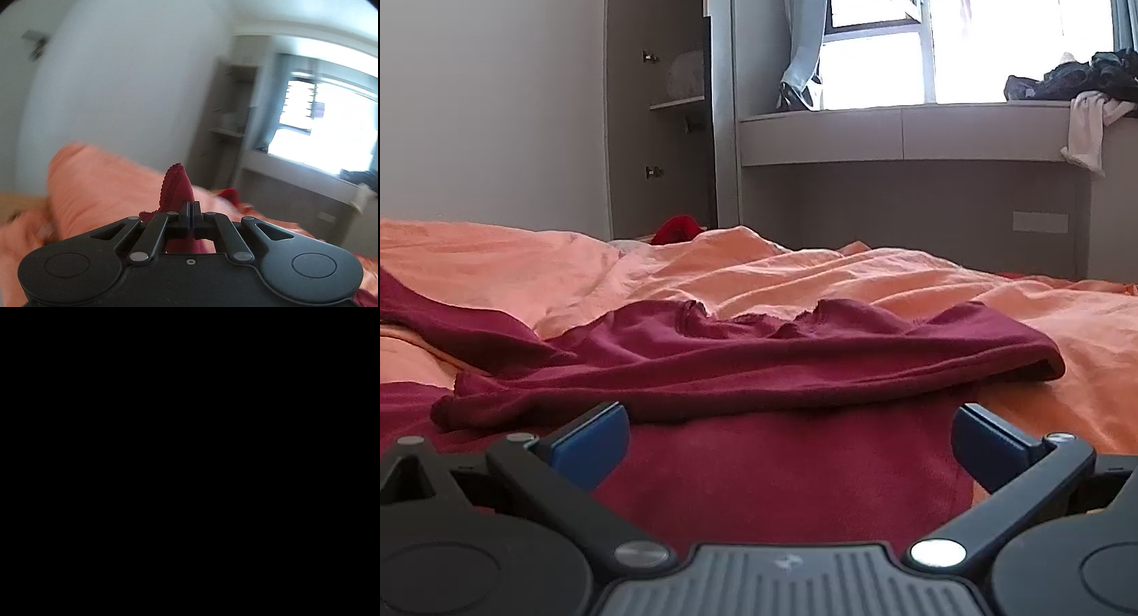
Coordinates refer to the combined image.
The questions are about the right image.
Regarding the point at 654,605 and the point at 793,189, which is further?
the point at 793,189

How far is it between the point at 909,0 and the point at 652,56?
4.080 ft

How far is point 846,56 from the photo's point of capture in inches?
90.40

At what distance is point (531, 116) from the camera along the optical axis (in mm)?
1751

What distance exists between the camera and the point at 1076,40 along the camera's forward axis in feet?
5.656

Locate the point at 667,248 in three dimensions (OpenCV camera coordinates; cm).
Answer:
(-16.3, -10.4, 87.8)

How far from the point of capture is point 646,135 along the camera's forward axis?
2214 mm

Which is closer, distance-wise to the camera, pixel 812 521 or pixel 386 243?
pixel 812 521

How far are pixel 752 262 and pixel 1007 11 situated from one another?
2.115 m

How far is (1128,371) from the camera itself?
0.250m

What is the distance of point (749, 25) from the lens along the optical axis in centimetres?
193.7

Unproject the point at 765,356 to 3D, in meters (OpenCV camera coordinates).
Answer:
(0.004, 0.029, 0.307)

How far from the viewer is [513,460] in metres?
0.081

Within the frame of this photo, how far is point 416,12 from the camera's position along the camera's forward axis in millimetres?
1249

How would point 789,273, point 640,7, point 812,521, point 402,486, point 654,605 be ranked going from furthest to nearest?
point 640,7 → point 789,273 → point 812,521 → point 402,486 → point 654,605

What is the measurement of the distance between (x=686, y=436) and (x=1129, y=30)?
2.340 meters

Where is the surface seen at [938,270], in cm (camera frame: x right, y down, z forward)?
(22.7, -4.7, 61.7)

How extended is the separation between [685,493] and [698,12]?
273.6cm

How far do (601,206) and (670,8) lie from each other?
1.085 meters

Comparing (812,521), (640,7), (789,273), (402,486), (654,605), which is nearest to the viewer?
(654,605)

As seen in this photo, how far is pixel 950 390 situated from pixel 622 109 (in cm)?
217.5

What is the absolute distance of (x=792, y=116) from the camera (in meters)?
1.867

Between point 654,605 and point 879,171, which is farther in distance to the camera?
point 879,171
